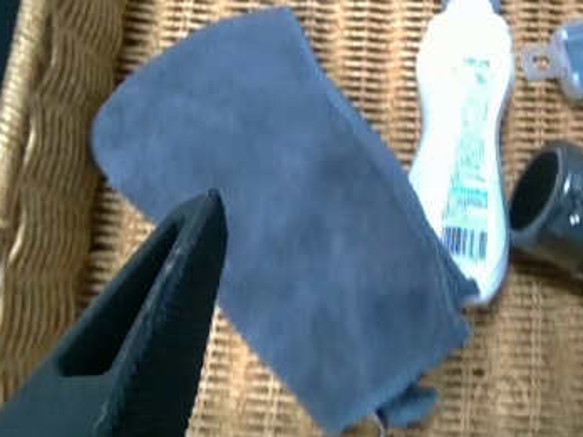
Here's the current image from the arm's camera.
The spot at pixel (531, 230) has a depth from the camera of 20.4 centimetres.
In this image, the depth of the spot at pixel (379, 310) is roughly 20.4 centimetres.
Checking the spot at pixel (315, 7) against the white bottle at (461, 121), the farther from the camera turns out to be the spot at pixel (315, 7).
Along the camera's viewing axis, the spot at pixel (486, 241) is 20.2 centimetres out.
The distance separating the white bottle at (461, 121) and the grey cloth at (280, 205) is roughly 8.1 centimetres.
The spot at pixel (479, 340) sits 23.0 centimetres from the camera.
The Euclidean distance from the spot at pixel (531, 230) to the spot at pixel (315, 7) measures 15.1 centimetres.
